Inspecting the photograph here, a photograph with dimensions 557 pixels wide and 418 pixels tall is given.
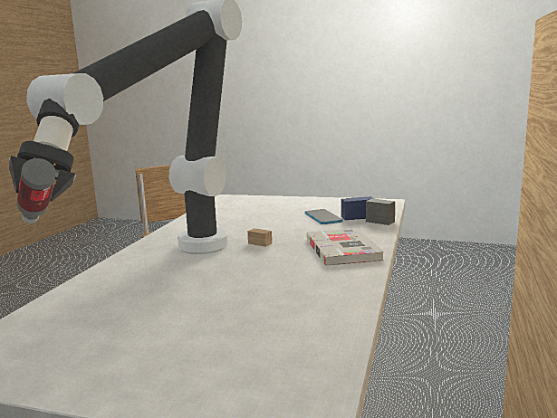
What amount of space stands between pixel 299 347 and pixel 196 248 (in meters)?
0.536

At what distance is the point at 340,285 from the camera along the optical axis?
107.2 centimetres

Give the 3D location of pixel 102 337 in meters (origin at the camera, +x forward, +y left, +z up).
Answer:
(0.883, 0.305, -0.223)

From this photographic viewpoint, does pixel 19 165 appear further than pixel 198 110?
No

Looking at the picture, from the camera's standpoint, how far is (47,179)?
2.744 feet

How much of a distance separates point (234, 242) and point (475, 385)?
4.746 ft

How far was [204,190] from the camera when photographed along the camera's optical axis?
4.143 feet

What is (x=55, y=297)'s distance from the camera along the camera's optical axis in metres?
1.059

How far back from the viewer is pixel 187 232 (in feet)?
4.385

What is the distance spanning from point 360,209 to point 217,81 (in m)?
0.574

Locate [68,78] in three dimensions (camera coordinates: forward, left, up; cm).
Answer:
(96.7, 39.8, 24.8)

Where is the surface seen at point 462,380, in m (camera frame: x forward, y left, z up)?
(2.275, -0.802, -0.750)

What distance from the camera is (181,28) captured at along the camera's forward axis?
1.203 m

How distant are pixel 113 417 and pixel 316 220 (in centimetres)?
97.2

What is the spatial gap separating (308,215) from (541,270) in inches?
25.75

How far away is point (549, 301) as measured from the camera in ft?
4.102

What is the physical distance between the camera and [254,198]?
1.886 metres

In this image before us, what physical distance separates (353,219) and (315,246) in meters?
0.316

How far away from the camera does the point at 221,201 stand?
1863 mm
